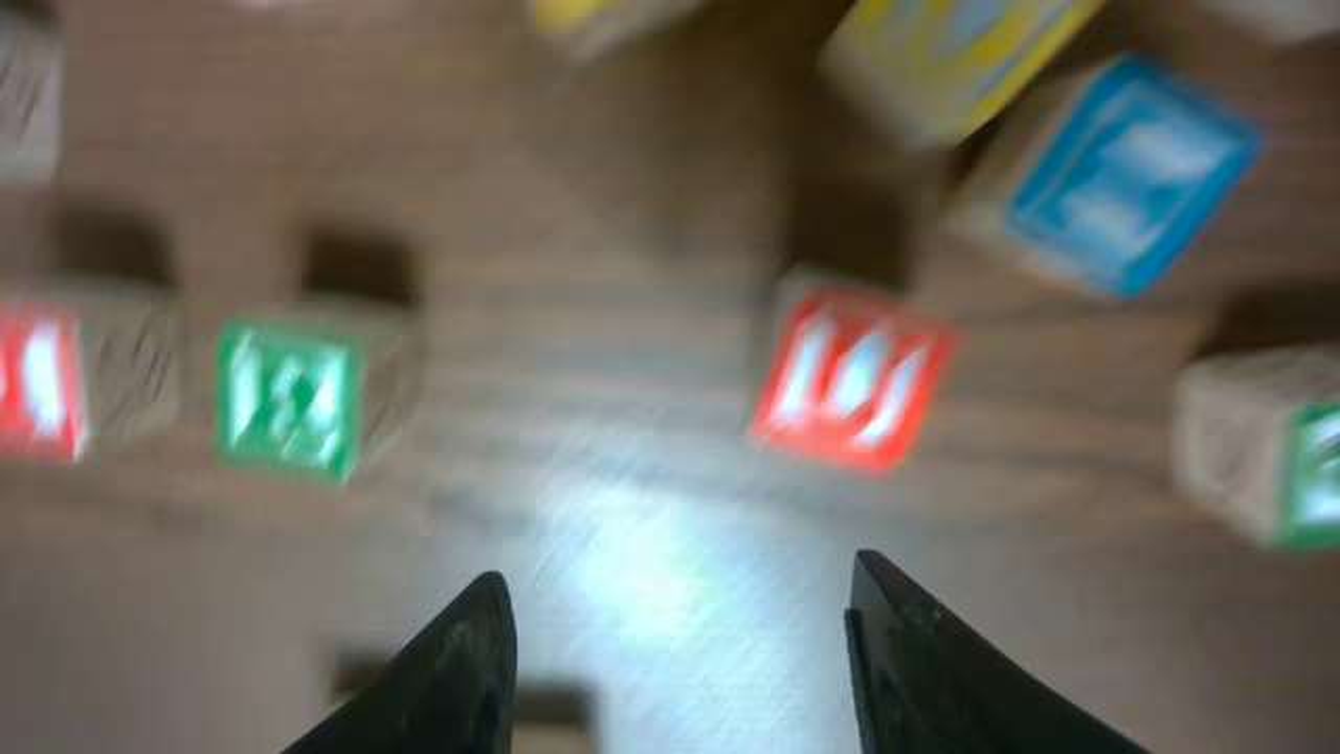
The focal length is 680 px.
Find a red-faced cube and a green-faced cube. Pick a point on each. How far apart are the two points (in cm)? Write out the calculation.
Red-faced cube: pixel (859, 352), depth ≈ 12.8 cm
Green-faced cube: pixel (1259, 398), depth ≈ 13.4 cm
Offset across the image ≈ 8.2 cm
Depth offset = 13.4 - 12.8 = 0.6 cm
Total distance = sqrt(offset across the image^2 + depth offset^2) = sqrt(8.2^2 + 0.6^2) = 8.2 cm
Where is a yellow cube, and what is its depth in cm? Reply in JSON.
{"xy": [932, 61], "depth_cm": 11.4}
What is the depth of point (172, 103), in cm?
15.5
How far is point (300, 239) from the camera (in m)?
0.161
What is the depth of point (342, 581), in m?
0.186
